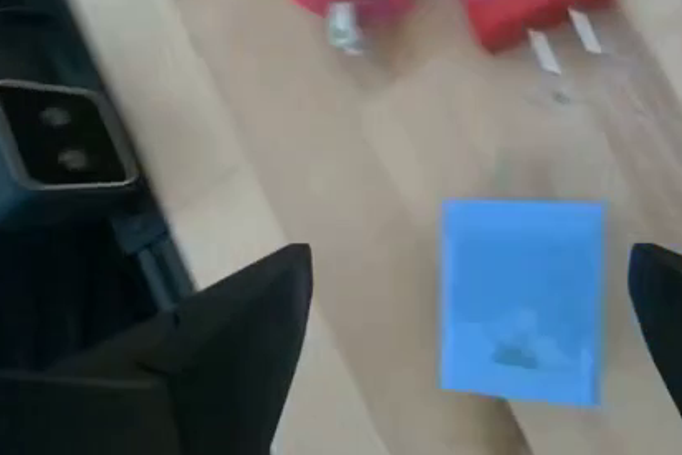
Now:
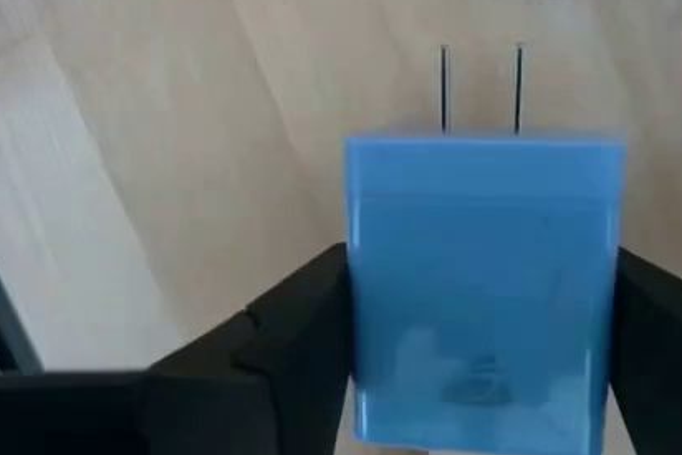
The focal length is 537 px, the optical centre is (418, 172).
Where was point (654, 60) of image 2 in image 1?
[635, 141]
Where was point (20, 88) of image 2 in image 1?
[232, 201]
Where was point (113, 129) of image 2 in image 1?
[291, 221]
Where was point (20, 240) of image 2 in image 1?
hidden
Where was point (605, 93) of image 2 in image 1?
[607, 165]
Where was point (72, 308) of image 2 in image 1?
hidden
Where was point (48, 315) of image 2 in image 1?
hidden
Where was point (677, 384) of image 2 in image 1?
on the gripper
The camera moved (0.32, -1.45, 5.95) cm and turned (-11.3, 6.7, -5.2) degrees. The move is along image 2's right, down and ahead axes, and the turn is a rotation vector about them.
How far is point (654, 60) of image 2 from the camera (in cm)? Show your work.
In image 1: (635, 141)
Lens distortion: small
Corrected for the turn = (635, 141) rotated by (11.3, -6.7, 5.2) degrees = (576, 53)
Disparity in x = 576 - 654 = -78 px
Pixels from centre = 576 - 418 = 158 px
Depth = (focal length · move right - pixels from centre · move ahead) / disparity = (537 · 0.32 - 158 · 5.95) / (-78) = (171.84 - 940.1) / (-78) = -768.26 / (-78) = 9.8 cm
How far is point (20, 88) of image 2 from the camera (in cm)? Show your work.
In image 1: (232, 201)
Lens distortion: small
Corrected for the turn = (232, 201) rotated by (11.3, -6.7, 5.2) degrees = (158, 72)
Disparity in x = 158 - 20 = 138 px
Pixels from centre = 158 - 418 = -260 px
Depth = (focal length · move right - pixels from centre · move ahead) / disparity = (537 · 0.32 - (-260) · 5.95) / 138 = (171.84 - (-1547)) / 138 = 1718.84 / 138 = 12.5 cm
